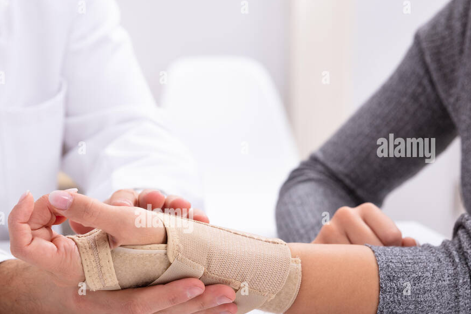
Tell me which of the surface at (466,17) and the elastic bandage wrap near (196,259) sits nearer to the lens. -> the elastic bandage wrap near (196,259)
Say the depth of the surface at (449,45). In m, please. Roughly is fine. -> I'd say 0.89 m.
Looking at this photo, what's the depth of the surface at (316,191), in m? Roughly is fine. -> Close to 0.95 m.
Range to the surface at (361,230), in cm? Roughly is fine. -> Around 75 cm.
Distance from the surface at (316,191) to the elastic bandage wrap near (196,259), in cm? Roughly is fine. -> About 34 cm apart.
